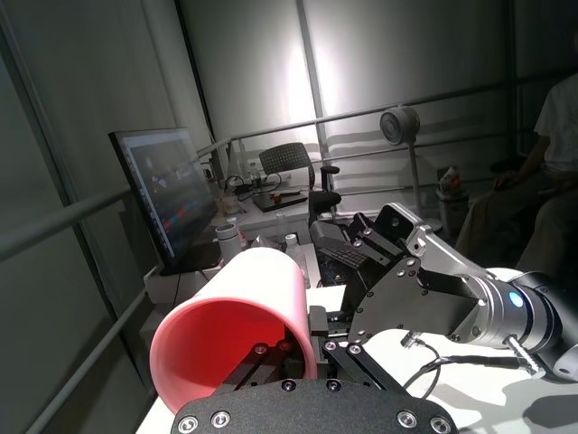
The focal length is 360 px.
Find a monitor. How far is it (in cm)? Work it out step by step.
Position in the image: (159, 162)
Edges: (147, 130), (194, 241)
Size in pixels = √((194 − 147)² + (241 − 130)²) = 121 px
Real size ≈ 35.8 cm
Distance = focal length × real size ÷ size in pixels = 360 × 35.8 ÷ 121 = 106.5 cm
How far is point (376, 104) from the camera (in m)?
2.890
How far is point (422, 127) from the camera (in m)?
2.858
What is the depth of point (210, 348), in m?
0.186
